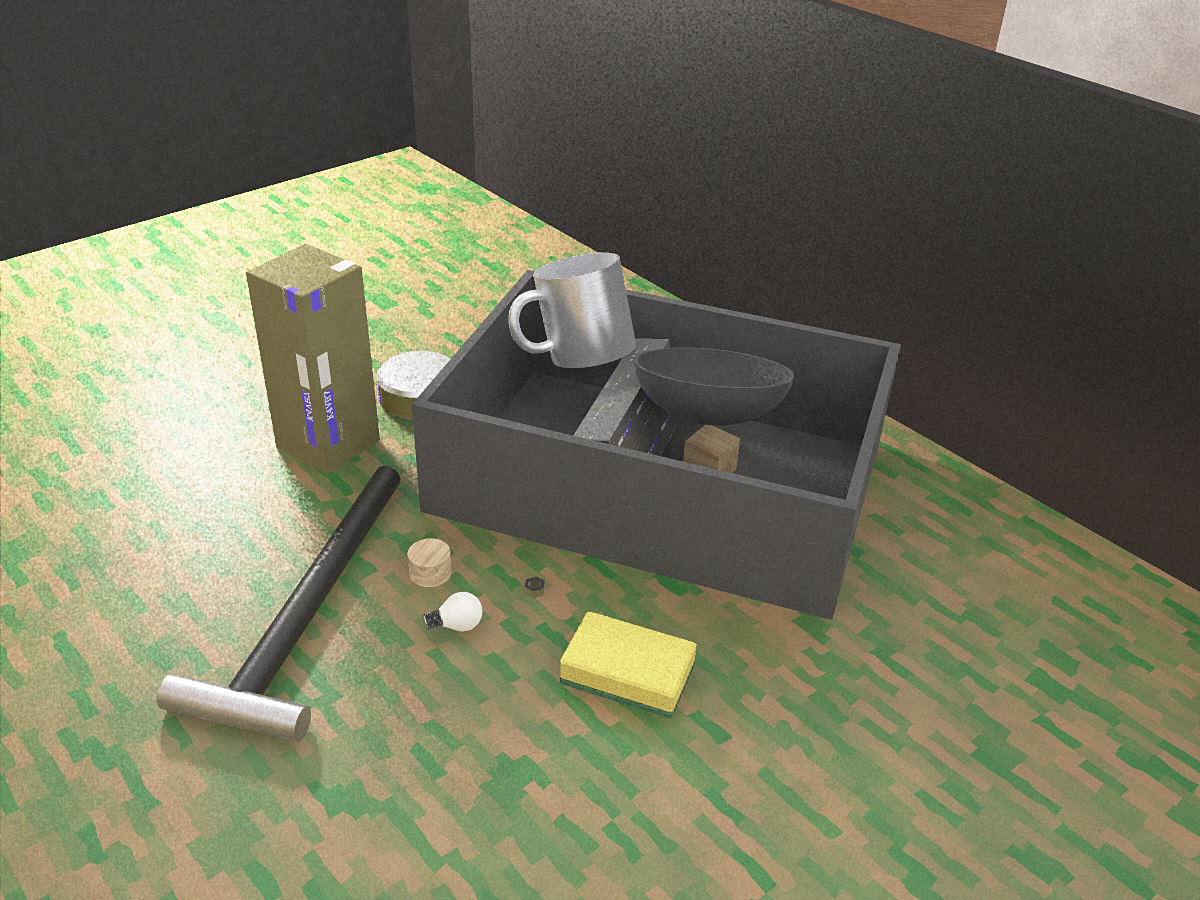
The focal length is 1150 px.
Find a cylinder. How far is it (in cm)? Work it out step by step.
Location: (429, 562)
Edge pixels: (430, 539), (430, 586)
Size in the image = 586 - 539 = 47 px
True size ≈ 4.1 cm
Distance = focal length * true size / size in the image = 1150 * 4.1 / 47 = 100.3 cm
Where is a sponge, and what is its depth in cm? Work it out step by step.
Location: (628, 664)
Edge pixels: (569, 645), (686, 681)
Size in the image = sqrt((686 - 569)^2 + (681 - 645)^2) = 122 px
True size ≈ 9.4 cm
Distance = focal length * true size / size in the image = 1150 * 9.4 / 122 = 88.6 cm
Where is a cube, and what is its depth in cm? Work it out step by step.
Location: (712, 449)
Edge pixels: (686, 441), (737, 452)
Size in the image = sqrt((737 - 686)^2 + (452 - 441)^2) = 52 px
True size ≈ 4.9 cm
Distance = focal length * true size / size in the image = 1150 * 4.9 / 52 = 108.4 cm
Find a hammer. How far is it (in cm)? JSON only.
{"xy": [282, 635], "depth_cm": 89.4}
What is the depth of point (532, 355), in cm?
122.4
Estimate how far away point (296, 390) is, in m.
1.05
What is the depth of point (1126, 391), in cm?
112.5
